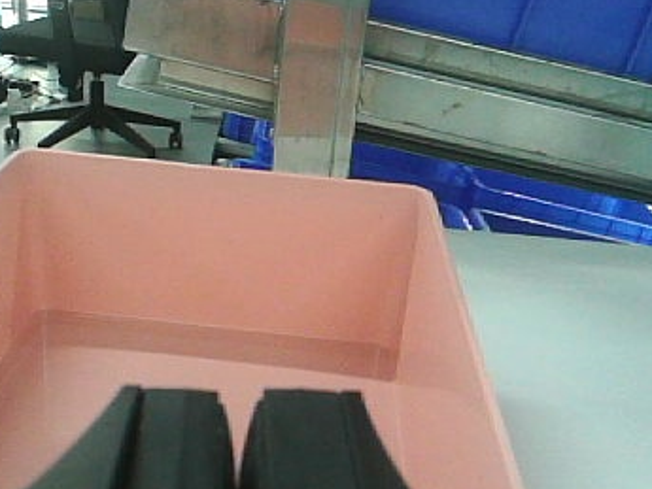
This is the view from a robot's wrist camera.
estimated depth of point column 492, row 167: 32.8 inches
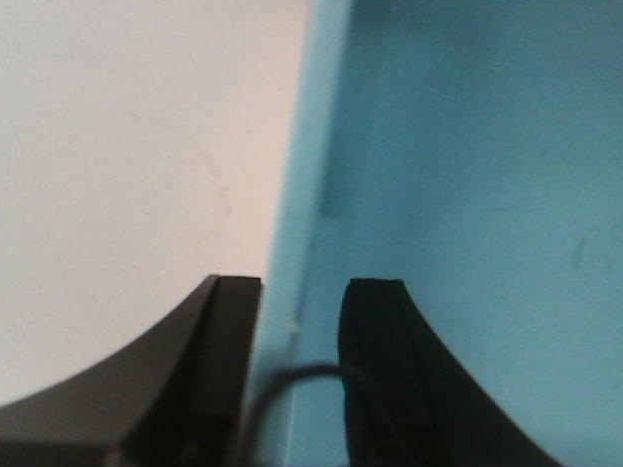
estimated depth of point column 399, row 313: 4.0 inches
